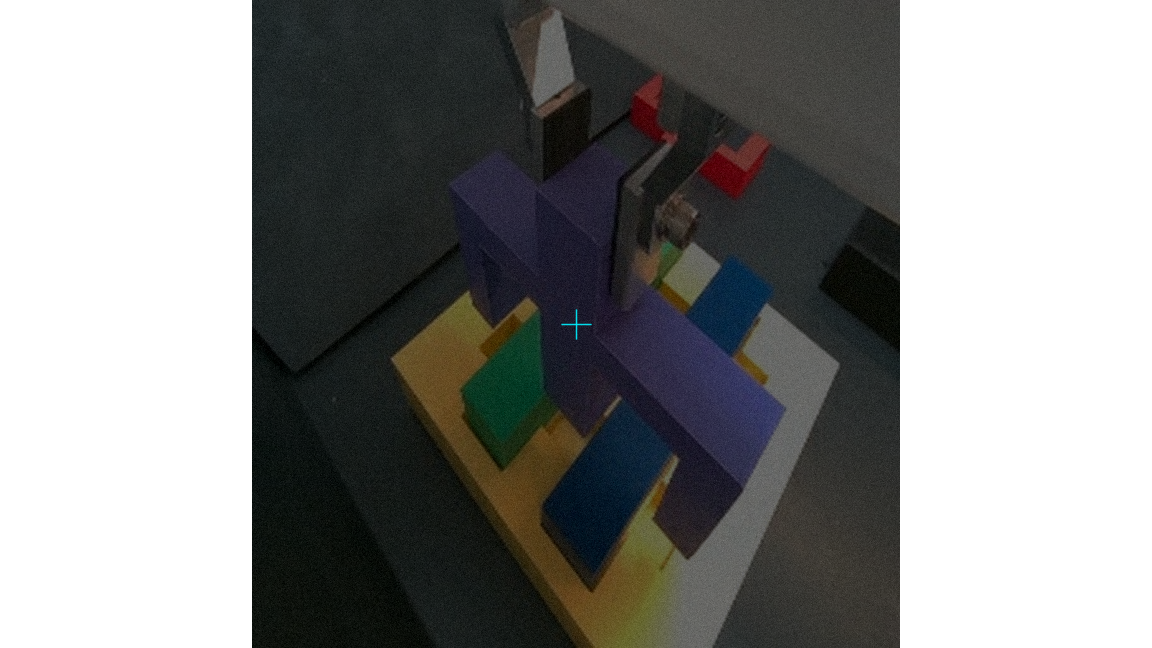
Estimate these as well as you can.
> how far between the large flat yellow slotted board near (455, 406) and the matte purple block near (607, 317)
about 5.7 in
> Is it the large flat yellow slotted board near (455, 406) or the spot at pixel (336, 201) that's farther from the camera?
the spot at pixel (336, 201)
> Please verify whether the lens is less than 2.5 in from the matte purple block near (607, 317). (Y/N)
N
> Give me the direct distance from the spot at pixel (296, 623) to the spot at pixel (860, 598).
about 13.1 in
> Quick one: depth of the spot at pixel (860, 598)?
about 10.6 in
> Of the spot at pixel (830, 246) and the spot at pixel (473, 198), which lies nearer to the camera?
the spot at pixel (473, 198)
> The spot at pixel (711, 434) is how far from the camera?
about 5.2 in
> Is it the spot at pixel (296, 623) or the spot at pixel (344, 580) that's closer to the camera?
the spot at pixel (296, 623)
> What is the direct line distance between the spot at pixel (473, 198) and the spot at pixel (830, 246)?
about 16.3 in
